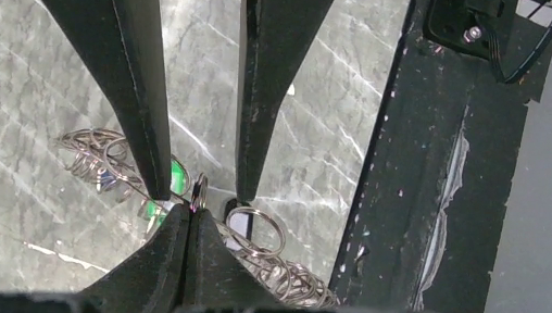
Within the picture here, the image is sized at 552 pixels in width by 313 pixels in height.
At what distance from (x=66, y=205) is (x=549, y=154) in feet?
1.25

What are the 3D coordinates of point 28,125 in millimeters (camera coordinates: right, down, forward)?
(-176, -22, 313)

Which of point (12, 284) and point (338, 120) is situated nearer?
point (12, 284)

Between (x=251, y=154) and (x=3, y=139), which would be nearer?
(x=251, y=154)

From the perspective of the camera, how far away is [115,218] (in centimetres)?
32.0

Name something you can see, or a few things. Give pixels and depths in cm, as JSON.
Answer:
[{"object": "black base rail", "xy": [417, 172], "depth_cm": 38.1}]

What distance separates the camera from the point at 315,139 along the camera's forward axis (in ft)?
1.20

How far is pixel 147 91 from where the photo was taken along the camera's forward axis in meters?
0.11

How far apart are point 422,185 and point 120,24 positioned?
1.072 ft

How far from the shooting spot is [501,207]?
1.285ft

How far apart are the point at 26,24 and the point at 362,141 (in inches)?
10.54

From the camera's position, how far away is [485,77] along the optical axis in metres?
0.41

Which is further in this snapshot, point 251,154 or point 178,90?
point 178,90

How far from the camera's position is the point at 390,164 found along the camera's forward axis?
1.237ft

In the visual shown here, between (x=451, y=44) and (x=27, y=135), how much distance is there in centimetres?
33.5

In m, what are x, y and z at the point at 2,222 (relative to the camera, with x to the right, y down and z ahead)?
(-0.188, 0.045, 0.300)

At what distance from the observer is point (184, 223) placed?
122mm

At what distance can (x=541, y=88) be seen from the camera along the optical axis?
41.8 cm
